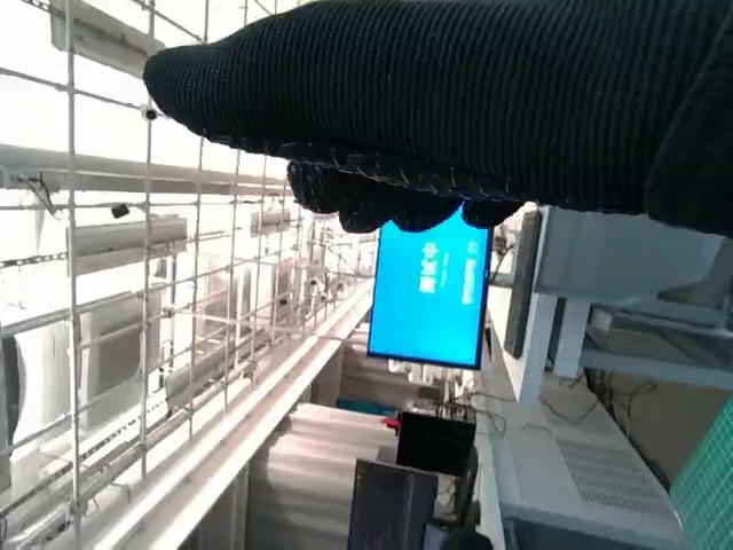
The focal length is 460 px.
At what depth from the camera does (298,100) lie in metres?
0.068

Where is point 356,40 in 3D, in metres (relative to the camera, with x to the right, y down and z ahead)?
(-0.001, -0.033, 0.064)

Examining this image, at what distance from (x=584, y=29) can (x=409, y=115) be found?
0.023 metres

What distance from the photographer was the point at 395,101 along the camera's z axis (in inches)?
2.49

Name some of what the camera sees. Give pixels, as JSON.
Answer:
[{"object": "blue screen", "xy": [433, 291]}]

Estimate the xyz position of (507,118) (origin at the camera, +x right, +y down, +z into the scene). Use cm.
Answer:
(1.8, -2.0, 5.9)

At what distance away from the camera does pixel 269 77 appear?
0.228 feet

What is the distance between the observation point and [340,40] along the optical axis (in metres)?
0.065

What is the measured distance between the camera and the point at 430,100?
0.062 metres

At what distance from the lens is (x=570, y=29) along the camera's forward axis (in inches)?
2.19

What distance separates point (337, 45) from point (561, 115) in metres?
0.032

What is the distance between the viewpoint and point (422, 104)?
62mm

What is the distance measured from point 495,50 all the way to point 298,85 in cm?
2.8

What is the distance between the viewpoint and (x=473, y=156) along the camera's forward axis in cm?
6.3
